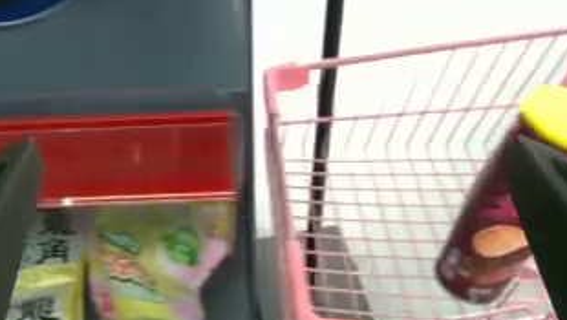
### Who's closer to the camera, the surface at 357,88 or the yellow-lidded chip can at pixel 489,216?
yellow-lidded chip can at pixel 489,216

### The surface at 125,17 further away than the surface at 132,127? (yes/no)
Yes

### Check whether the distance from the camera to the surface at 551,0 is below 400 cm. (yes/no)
Yes

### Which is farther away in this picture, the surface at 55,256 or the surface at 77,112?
surface at 55,256

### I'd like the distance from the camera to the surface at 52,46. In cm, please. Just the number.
25.6

